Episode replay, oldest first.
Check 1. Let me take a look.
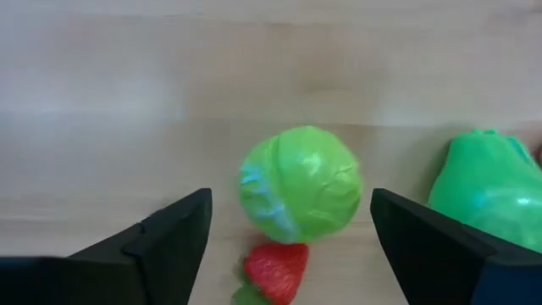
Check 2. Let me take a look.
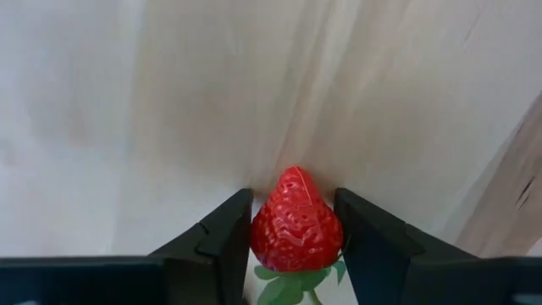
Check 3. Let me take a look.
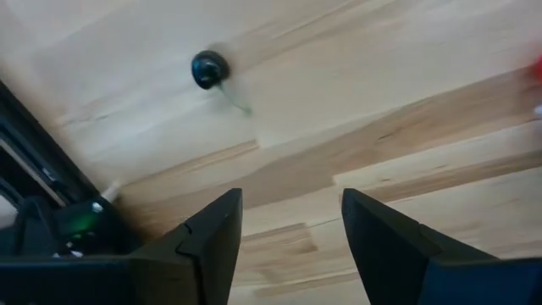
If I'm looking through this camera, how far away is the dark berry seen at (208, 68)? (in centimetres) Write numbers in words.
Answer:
Eighteen centimetres
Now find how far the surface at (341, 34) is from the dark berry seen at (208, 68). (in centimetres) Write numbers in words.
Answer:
Nine centimetres
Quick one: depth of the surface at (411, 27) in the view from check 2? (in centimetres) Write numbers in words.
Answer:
Nine centimetres
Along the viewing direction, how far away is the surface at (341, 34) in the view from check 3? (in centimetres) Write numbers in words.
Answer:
Eighteen centimetres
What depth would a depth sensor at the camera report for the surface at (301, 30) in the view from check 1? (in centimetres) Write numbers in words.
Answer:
Twelve centimetres
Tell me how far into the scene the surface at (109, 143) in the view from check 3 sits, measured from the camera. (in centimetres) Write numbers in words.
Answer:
Twenty-four centimetres
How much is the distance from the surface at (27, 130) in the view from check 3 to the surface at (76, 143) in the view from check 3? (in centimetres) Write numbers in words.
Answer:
Four centimetres
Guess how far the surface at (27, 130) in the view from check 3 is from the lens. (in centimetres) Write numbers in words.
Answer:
Twenty-three centimetres
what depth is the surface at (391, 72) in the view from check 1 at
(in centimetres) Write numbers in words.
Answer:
Thirteen centimetres
